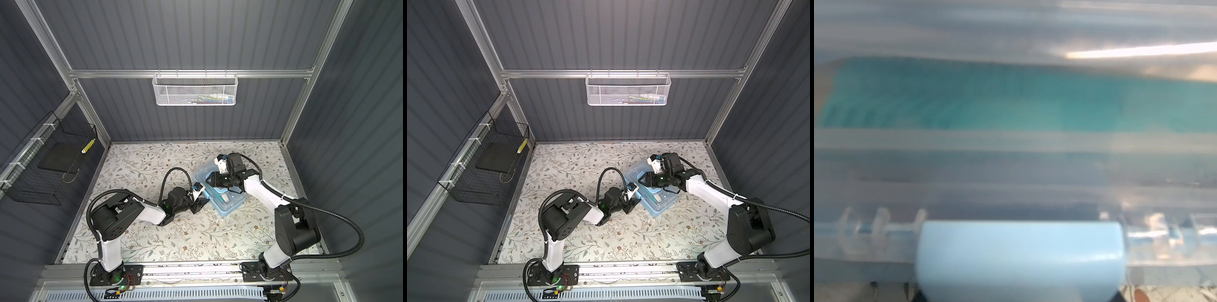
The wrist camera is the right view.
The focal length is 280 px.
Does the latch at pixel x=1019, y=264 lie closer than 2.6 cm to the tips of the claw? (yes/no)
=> No
